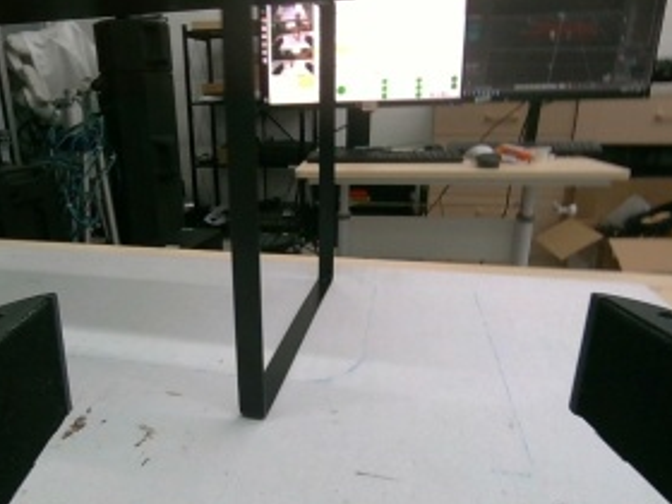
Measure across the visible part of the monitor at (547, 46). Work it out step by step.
True size ≈ 50.5 cm
Edge pixels: (466, 46), (656, 46)
Size in pixels = 656 - 466 = 190 px
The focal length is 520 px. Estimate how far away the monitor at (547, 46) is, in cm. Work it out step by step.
Distance from the camera = focal length * true size / size in pixels = 520 * 50.5 / 190 = 138.2 cm
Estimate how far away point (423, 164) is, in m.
1.414
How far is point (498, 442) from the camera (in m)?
0.216
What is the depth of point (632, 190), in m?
2.137
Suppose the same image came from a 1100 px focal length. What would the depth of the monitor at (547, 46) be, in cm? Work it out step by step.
Distance from the camera = focal length * true size / size in pixels = 1100 * 50.5 / 190 = 292.4 cm
